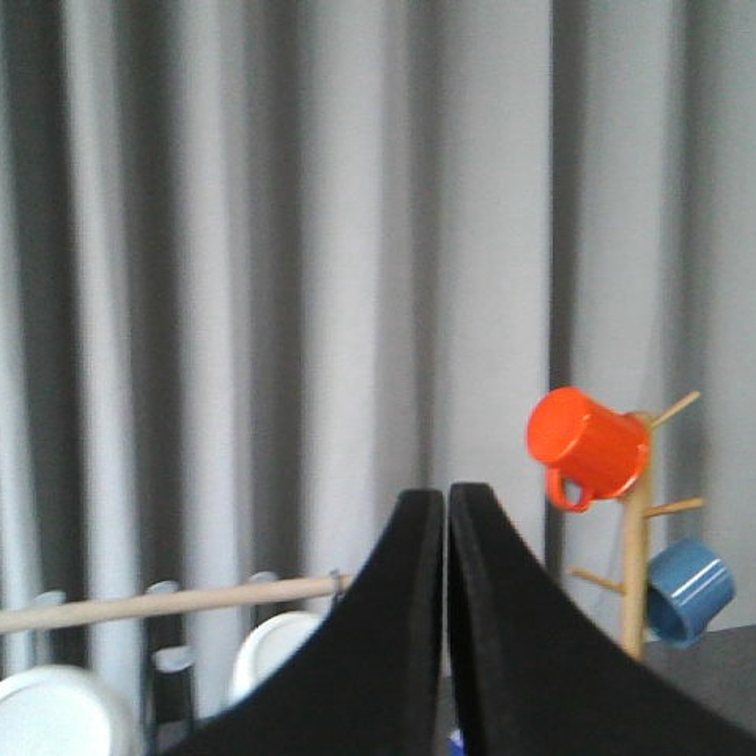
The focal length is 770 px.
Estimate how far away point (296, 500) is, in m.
0.710
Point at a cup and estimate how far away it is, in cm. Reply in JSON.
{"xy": [594, 448], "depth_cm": 57.8}
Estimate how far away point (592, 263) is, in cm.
78.0
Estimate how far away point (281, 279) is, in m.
0.692
